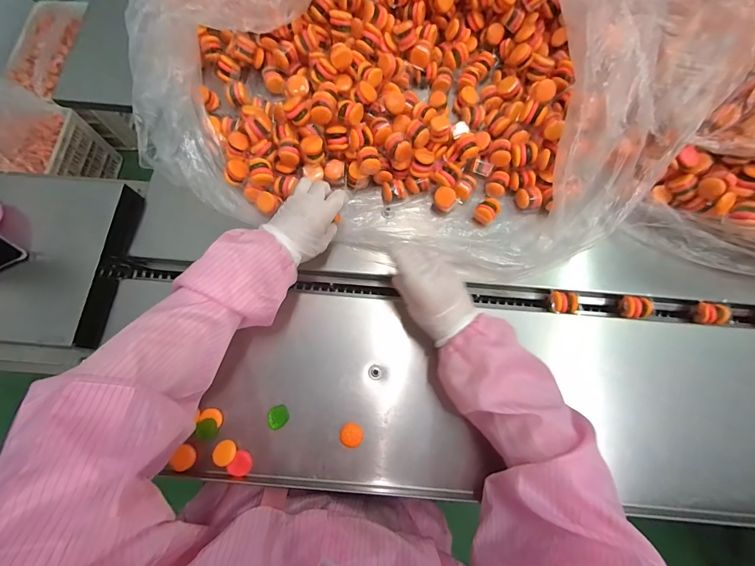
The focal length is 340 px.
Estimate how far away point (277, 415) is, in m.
0.415
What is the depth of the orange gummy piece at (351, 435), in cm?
42.0
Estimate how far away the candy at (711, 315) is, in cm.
47.0
